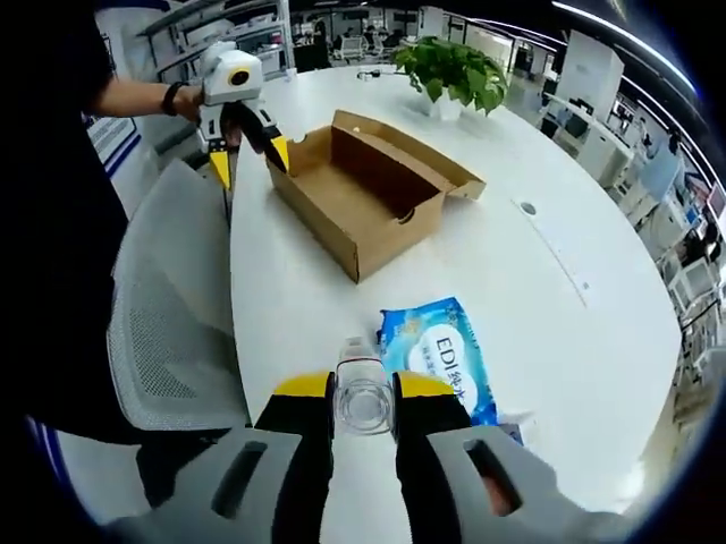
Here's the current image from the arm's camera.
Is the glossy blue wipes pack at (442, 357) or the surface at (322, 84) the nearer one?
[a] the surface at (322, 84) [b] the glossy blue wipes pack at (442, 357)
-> b
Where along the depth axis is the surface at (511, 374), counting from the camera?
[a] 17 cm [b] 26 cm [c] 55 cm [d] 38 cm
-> b
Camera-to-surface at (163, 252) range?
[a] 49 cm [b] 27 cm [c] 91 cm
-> b
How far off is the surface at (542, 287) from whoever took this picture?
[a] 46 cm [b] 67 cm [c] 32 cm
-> c
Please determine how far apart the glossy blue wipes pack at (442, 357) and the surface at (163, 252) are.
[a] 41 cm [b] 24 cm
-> a
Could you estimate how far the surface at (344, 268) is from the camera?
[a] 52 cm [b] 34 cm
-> b
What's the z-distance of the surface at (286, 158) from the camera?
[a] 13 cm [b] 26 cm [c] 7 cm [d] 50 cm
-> b
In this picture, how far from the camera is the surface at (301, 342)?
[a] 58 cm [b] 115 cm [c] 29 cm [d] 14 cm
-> c
